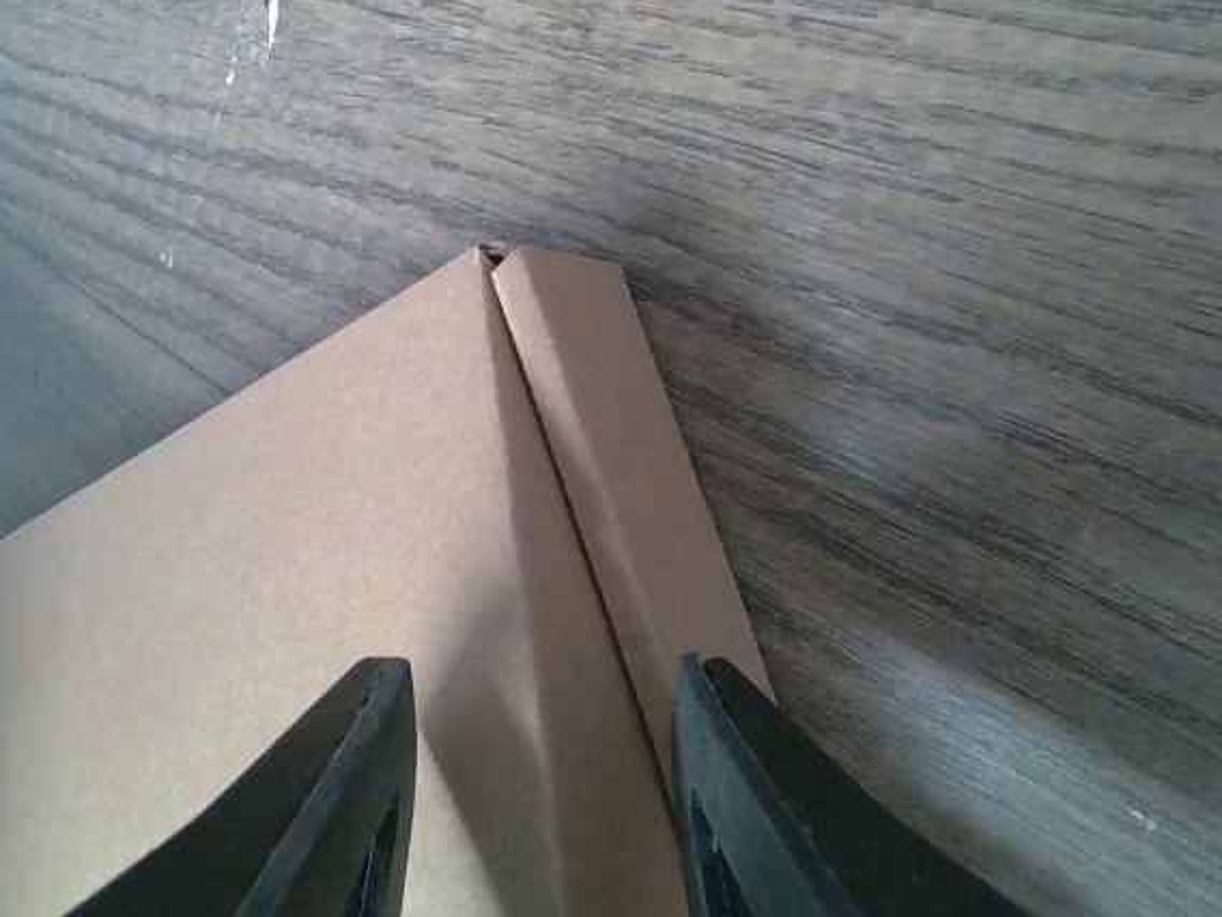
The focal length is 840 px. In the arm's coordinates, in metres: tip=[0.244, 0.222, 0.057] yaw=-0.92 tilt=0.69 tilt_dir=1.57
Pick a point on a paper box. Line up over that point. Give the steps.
Paper box: pixel (459, 491)
Where the gripper would land: (550, 703)
Offset right in the picture: about -0.019 m
Offset up in the picture: about 0.022 m
Picture right, in the arm's axes = (cos(yaw), sin(yaw)) = (cos(-0.92), sin(-0.92)) = (0.606, -0.796)
Picture up, in the arm's axes = (-sin(yaw), cos(yaw)) = (0.796, 0.606)
Move = offset right * picture right + offset up * picture up = -0.019 * (0.606, -0.796) + 0.022 * (0.796, 0.606) = (0.006, 0.028) m
Goal = tip + move = (0.244, 0.222) + (0.006, 0.028) = (0.250, 0.250) m
Distance to move = sqrt(0.006^2 + 0.028^2) = 0.029 m
Lined up to begin with (within 0.02 m)? 0.029 >= 0.02, so no
